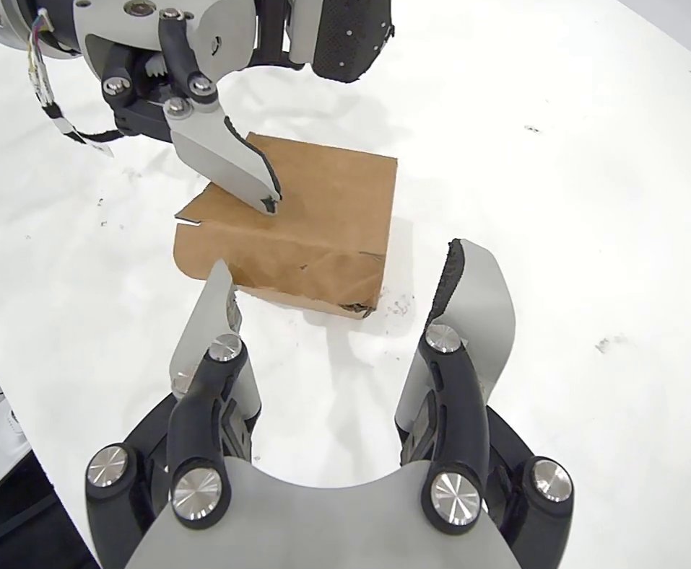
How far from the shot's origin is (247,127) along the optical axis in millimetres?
276

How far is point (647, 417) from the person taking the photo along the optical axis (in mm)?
217

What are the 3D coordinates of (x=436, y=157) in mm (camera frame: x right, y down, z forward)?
(64, -95, 256)

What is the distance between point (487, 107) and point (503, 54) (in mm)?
53

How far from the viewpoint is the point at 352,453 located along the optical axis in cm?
23.1

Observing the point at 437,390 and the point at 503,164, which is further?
the point at 503,164

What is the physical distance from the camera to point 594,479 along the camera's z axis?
215 mm

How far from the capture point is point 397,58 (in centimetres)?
27.3

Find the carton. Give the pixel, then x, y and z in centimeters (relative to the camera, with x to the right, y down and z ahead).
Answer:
(309, 221), at (-1.7, -2.4, 13.5)

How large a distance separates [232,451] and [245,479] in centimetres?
1.5

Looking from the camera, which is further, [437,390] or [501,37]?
[501,37]

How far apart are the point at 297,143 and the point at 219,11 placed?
6.4 centimetres

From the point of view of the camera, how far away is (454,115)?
260mm

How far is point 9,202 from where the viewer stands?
0.29 metres

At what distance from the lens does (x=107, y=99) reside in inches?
4.54

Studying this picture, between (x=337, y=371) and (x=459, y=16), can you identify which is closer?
(x=337, y=371)

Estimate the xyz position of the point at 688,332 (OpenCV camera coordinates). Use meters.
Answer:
(0.224, 0.033, 0.221)

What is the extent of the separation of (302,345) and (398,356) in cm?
6.7
